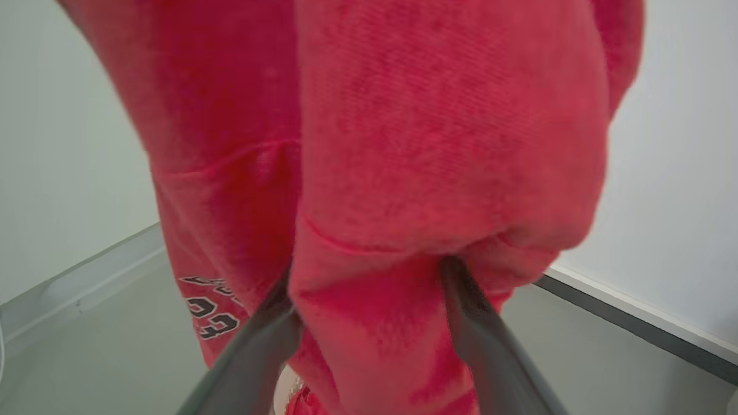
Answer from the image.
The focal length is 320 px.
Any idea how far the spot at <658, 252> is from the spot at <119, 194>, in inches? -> 36.1 in
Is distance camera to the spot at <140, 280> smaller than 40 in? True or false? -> true
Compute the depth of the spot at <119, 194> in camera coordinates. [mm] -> 584 mm
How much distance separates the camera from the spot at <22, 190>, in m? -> 0.458 m
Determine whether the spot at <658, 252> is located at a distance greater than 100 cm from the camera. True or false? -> false
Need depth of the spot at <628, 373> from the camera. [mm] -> 467 mm
